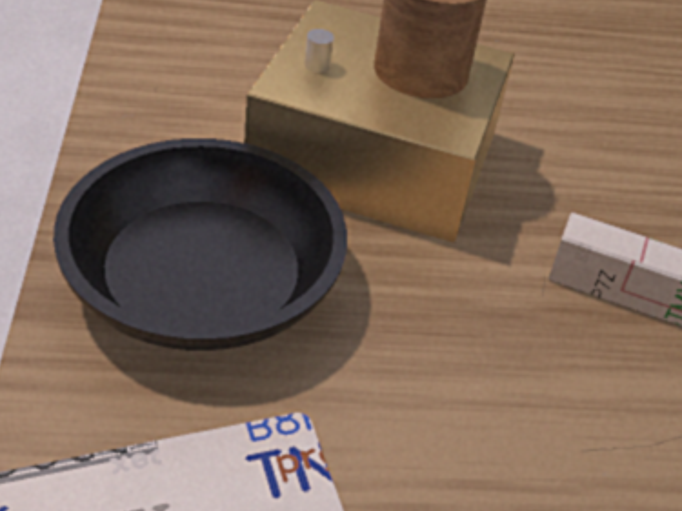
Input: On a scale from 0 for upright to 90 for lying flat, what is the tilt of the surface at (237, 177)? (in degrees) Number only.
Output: 35
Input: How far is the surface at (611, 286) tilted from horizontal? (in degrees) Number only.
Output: 90
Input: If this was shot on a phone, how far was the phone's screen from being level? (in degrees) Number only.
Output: 46
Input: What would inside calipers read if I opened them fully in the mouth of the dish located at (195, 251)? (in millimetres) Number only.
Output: 68
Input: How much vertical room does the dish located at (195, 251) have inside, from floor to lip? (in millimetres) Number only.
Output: 14
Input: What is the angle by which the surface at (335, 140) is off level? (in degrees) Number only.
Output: 90
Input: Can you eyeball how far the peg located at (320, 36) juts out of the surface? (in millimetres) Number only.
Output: 10
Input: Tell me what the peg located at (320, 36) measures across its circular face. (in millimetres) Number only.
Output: 8
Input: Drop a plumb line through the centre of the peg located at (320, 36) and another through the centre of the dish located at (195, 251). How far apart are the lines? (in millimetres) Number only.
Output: 66
